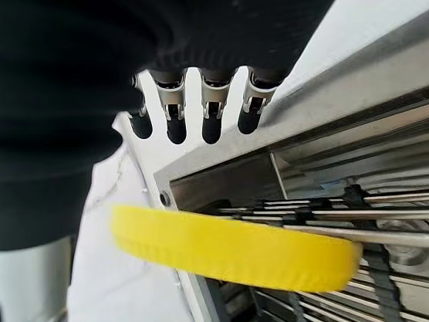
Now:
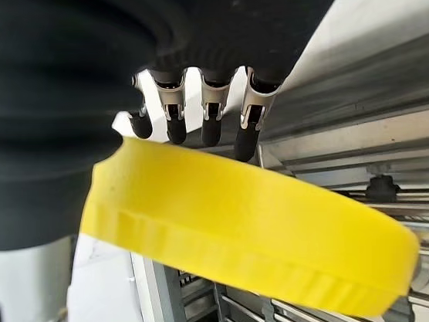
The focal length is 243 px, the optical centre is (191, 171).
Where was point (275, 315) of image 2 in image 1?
[299, 302]
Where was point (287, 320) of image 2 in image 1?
[309, 305]
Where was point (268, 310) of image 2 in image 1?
[293, 299]
